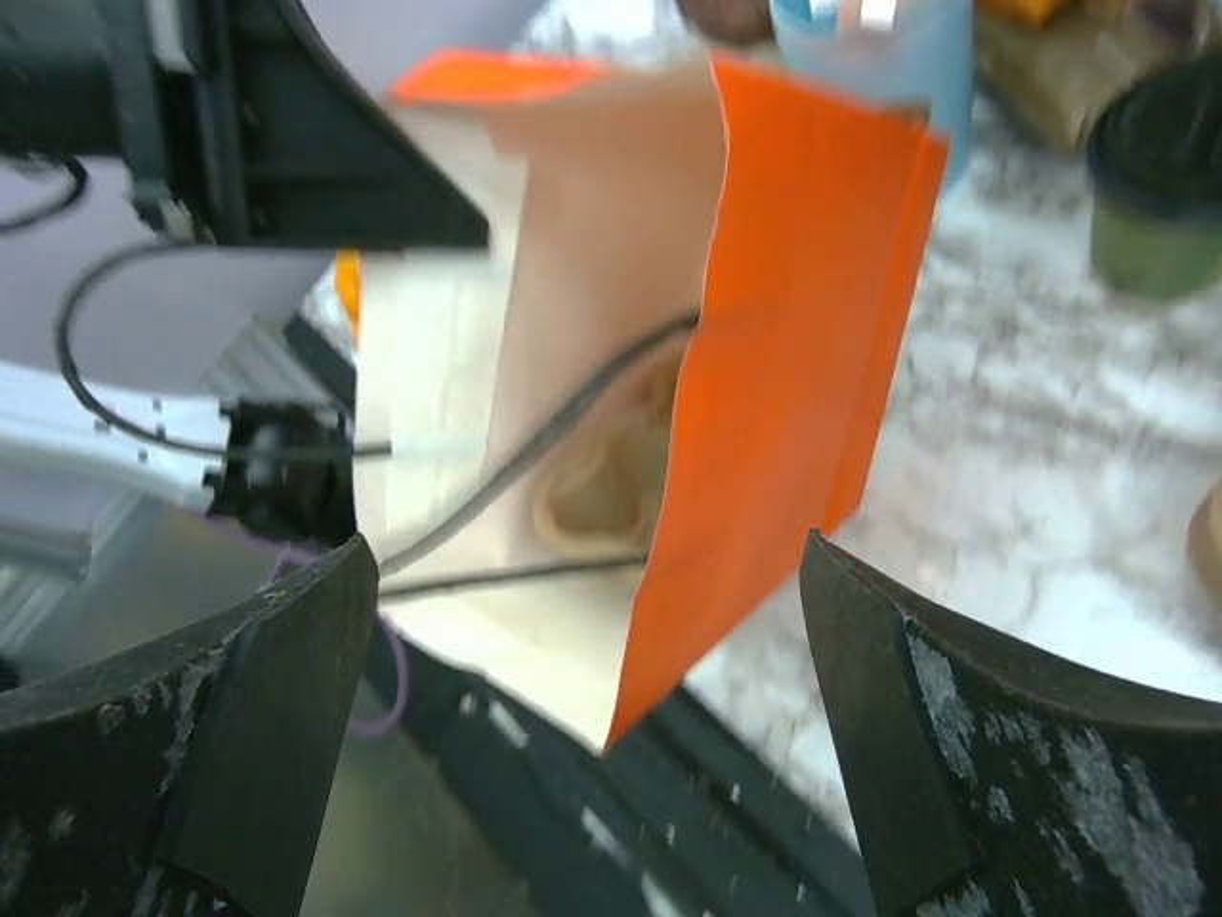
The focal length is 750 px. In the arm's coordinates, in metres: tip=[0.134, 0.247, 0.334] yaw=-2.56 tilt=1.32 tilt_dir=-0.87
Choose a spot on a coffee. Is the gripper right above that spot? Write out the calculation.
Coffee: pixel (1158, 188)
Where the gripper would land: (836, 713)
Gap right in the picture ≈ 0.186 m
Gap up in the picture ≈ 0.205 m
Picture right, in the arm's axes = (cos(yaw), sin(yaw)) = (cos(-2.56), sin(-2.56)) = (-0.836, -0.549)
Picture up, in the arm's axes = (-sin(yaw), cos(yaw)) = (0.549, -0.836)
Move = gap right × picture right + gap up × picture up = 0.186 × (-0.836, -0.549) + 0.205 × (0.549, -0.836) = (-0.043, -0.273) m
Goal = tip + move = (0.134, 0.247) + (-0.043, -0.273) = (0.091, -0.026) m
Length of the move = √((-0.043)² + (-0.273)²) = 0.276 m
Lined up (within 0.02 m)? 0.276 ≥ 0.02, so no
